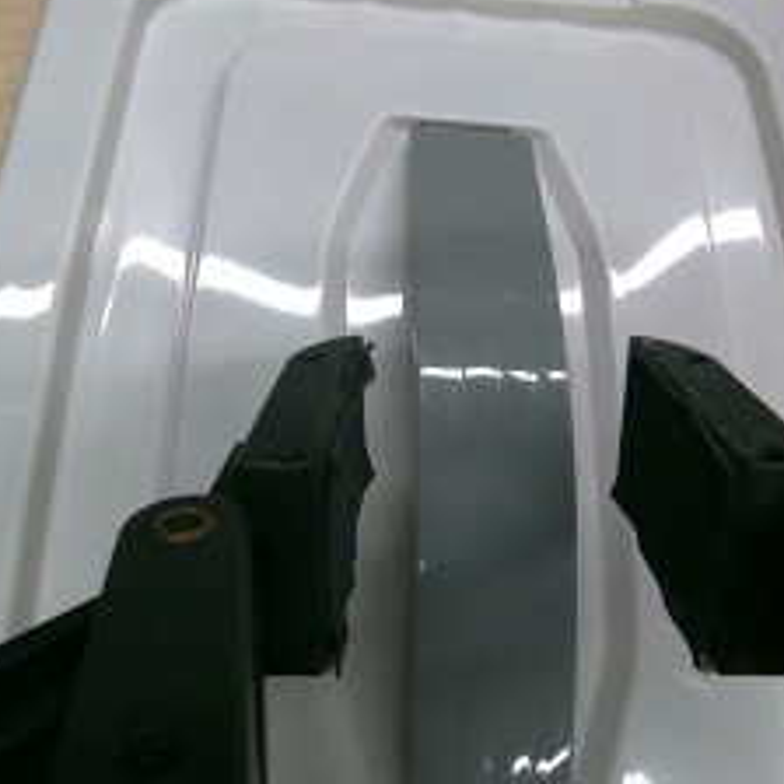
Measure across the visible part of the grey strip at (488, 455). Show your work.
True size ≈ 2.4 cm
Edge pixels: (421, 455), (572, 455)
Size in the image = 572 − 421 = 151 px
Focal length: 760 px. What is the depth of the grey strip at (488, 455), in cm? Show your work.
Depth = focal length × true size ÷ size in the image = 760 × 2.4 ÷ 151 = 12.1 cm
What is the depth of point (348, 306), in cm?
14.6
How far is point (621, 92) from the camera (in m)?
0.17
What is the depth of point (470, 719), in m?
0.11
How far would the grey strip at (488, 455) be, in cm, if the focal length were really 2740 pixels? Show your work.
Depth = focal length × true size ÷ size in the image = 2740 × 2.4 ÷ 151 = 43.5 cm
